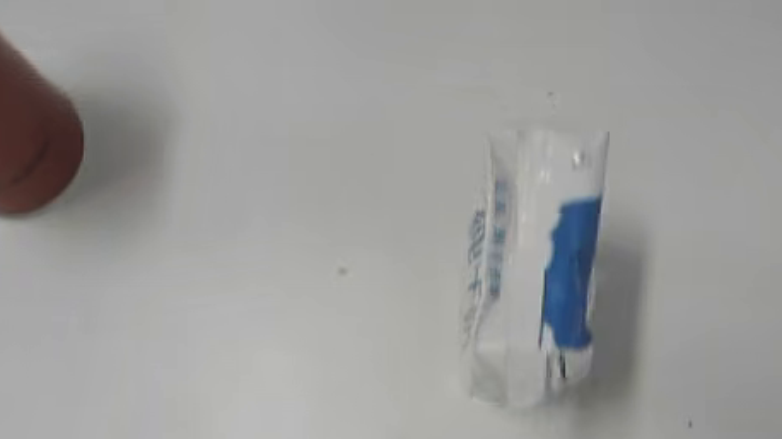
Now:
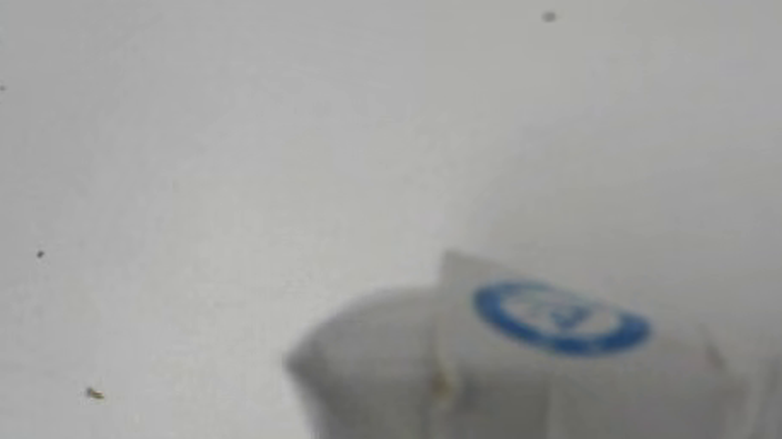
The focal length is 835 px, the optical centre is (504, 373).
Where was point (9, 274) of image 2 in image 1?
[343, 240]
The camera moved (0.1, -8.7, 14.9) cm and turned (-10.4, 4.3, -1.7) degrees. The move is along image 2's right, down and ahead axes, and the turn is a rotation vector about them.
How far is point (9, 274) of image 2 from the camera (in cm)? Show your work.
In image 1: (343, 240)
Lens distortion: small
Without the rotation = (343, 240) rotated by (10.4, -4.3, 1.7) degrees = (274, 68)
Disparity in x = 274 - 9 = 265 px
Pixels from centre = 274 - 504 = -230 px
Depth = (focal length · move right - pixels from centre · move ahead) / disparity = (835 · 0.1 - (-230) · 14.9) / 265 = (83.5 - (-3427)) / 265 = 3510.5 / 265 = 13.2 cm
